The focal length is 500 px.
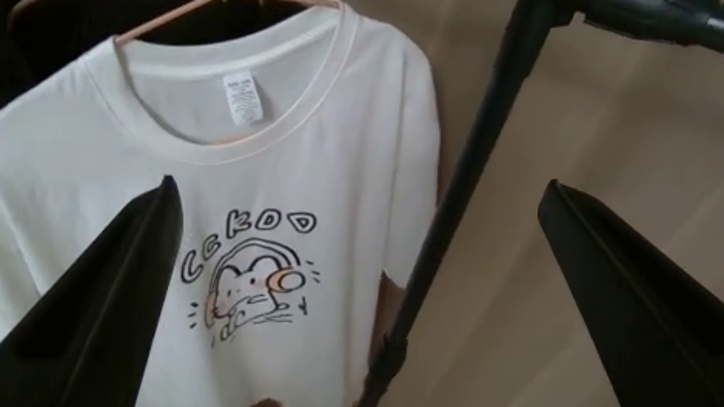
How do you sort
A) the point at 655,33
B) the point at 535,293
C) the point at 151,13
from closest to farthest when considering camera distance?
1. the point at 655,33
2. the point at 151,13
3. the point at 535,293

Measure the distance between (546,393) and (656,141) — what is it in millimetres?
454

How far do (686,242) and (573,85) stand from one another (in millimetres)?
213

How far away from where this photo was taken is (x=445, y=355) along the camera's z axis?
0.89 m

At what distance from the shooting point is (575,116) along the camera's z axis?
0.56 meters

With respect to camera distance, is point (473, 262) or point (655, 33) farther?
point (473, 262)

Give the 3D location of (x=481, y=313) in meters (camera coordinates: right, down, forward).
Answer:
(0.186, 0.174, 0.789)

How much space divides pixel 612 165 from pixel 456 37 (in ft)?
0.73

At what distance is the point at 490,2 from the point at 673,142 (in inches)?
9.13

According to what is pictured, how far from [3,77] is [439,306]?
669mm

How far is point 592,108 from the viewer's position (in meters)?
0.55

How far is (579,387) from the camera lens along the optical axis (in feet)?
2.48

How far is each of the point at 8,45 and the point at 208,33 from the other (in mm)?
171

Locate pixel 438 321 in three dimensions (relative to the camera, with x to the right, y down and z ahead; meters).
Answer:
(0.129, 0.202, 0.853)

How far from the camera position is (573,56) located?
20.77 inches

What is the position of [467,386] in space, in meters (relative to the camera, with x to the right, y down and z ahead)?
(0.190, 0.330, 0.900)

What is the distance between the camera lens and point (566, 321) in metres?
0.71

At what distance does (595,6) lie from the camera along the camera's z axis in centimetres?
25.8

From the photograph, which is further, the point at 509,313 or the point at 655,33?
the point at 509,313

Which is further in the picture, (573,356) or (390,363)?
(573,356)

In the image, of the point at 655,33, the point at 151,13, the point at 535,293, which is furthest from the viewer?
the point at 535,293

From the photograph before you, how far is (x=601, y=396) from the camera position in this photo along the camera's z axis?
0.74 meters

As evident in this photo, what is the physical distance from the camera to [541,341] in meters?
0.75
